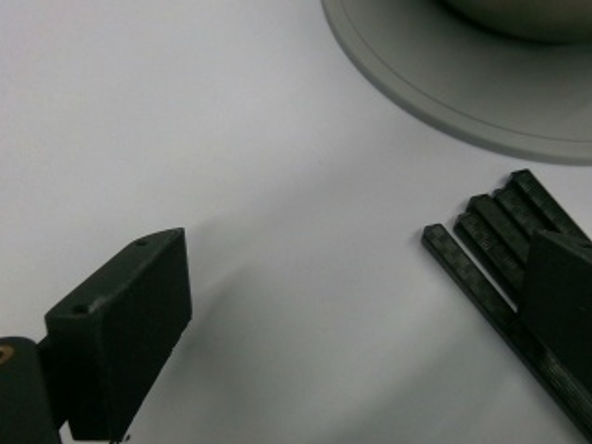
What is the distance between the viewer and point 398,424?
3.69 inches

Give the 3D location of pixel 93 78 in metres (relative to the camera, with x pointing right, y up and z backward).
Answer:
(-0.068, 0.049, -0.139)

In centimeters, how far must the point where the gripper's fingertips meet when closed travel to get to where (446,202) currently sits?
2.9

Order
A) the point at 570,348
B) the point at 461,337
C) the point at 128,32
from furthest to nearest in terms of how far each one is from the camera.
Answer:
1. the point at 128,32
2. the point at 461,337
3. the point at 570,348

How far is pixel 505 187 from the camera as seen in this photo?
0.355 feet

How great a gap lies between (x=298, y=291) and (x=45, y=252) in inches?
2.88

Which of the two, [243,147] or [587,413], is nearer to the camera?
[587,413]

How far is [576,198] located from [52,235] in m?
0.151

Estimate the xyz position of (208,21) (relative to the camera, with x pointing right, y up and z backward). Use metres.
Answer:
(-0.031, 0.072, -0.144)

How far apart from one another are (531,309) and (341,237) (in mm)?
50

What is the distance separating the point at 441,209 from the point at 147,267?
0.258 feet

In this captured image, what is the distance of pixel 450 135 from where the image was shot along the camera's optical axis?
0.394ft

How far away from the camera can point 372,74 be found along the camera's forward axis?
0.127m

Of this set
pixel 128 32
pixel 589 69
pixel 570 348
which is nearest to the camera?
pixel 570 348

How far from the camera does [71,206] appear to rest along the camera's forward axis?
0.399 ft

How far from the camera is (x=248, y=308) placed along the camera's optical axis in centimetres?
10.7

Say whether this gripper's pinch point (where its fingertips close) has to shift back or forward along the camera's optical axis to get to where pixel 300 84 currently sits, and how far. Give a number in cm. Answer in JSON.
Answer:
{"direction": "forward", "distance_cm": 2.0}

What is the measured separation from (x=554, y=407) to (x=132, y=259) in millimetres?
101

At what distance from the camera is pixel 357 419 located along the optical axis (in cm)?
9.5

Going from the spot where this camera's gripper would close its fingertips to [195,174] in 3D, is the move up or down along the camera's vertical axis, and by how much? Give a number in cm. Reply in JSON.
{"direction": "up", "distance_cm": 2.1}

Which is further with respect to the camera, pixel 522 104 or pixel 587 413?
pixel 522 104

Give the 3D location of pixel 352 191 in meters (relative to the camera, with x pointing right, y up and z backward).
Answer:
(0.017, 0.009, -0.116)

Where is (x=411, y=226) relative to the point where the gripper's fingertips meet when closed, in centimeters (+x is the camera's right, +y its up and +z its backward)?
(1.5, 0.5, 0.1)

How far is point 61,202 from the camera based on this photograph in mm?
122

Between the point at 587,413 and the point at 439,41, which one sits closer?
the point at 587,413

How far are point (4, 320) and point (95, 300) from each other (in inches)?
2.66

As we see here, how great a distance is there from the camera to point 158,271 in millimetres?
79
